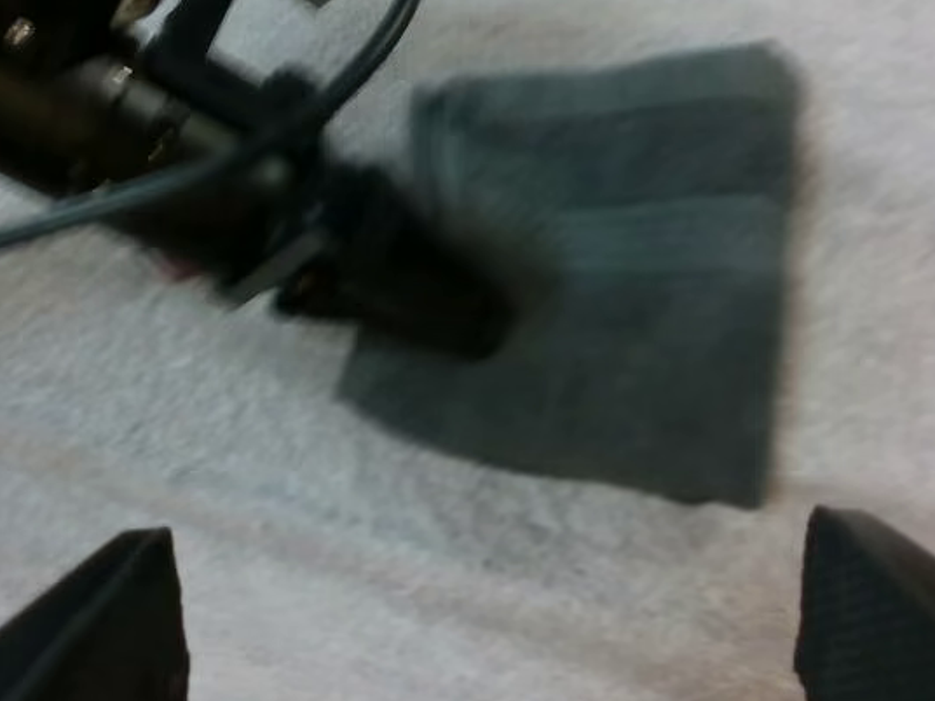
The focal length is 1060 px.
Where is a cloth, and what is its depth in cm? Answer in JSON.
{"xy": [620, 196], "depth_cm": 37.8}
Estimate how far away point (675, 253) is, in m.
0.361
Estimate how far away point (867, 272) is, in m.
0.351
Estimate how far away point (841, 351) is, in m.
0.347
